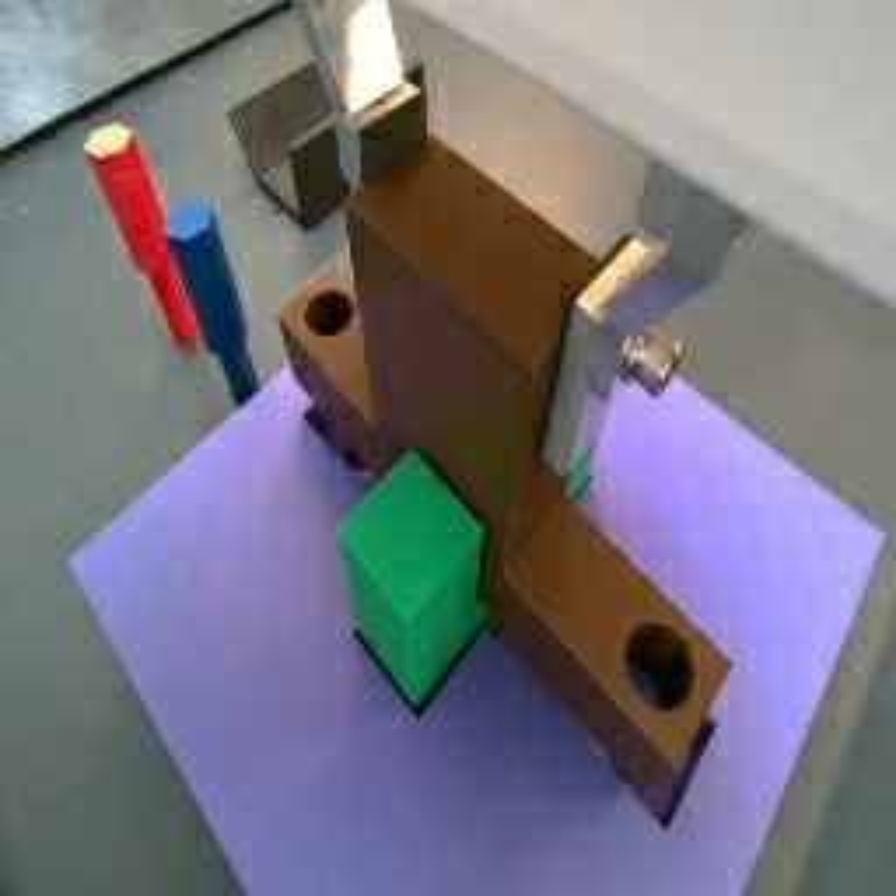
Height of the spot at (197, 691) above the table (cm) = 5.4
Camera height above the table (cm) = 24.3
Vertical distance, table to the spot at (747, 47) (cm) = 21.7
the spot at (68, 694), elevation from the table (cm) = 0.0
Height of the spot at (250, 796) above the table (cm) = 5.4
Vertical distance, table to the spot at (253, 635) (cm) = 5.4
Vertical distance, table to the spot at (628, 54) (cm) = 21.3
